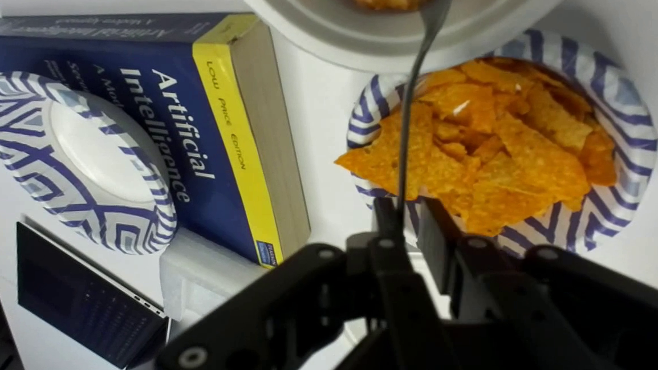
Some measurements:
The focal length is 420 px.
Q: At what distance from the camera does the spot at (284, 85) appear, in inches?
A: 10.8 inches
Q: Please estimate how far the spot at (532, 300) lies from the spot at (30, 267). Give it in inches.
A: 29.2 inches
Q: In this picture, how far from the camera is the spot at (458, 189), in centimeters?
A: 24.6 centimeters
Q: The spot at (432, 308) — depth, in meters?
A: 0.092 meters
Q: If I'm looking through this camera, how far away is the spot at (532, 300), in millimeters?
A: 95 millimeters
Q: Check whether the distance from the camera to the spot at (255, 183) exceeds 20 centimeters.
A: yes
